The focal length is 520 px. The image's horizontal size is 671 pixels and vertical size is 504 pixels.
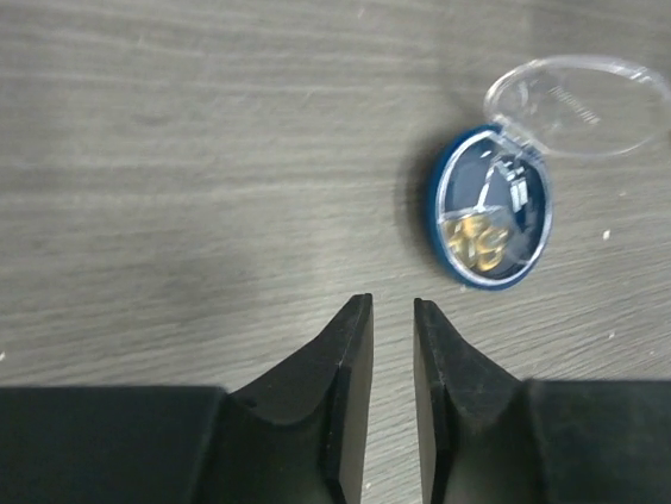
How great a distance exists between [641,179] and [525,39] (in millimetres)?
127

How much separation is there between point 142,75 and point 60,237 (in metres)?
0.056

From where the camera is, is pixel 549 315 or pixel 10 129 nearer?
pixel 10 129

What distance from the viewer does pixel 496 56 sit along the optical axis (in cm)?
23.8

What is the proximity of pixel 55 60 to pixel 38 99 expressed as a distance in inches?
0.50

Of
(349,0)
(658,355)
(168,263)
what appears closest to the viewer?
(168,263)

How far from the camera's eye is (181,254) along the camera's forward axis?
180 millimetres

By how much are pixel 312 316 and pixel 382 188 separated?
0.196 feet

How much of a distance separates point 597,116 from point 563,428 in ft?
0.965

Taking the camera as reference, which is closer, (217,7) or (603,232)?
(217,7)

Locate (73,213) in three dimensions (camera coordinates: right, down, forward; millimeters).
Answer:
(-79, -12, 165)

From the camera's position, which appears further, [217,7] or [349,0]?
[349,0]

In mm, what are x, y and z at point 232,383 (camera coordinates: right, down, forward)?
(-36, 47, 191)

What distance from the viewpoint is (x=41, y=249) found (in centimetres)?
16.2

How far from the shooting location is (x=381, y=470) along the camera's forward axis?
22.4 cm

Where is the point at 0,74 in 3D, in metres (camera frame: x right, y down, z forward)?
(-0.093, -0.050, 0.155)

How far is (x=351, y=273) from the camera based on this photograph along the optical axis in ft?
0.690

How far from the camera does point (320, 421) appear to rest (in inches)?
2.19

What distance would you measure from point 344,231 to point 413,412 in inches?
3.51

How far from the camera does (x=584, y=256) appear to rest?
0.280m

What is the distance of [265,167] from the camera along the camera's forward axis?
0.627 ft

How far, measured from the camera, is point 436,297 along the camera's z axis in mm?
232

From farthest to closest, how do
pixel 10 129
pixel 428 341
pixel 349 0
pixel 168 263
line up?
1. pixel 349 0
2. pixel 168 263
3. pixel 10 129
4. pixel 428 341
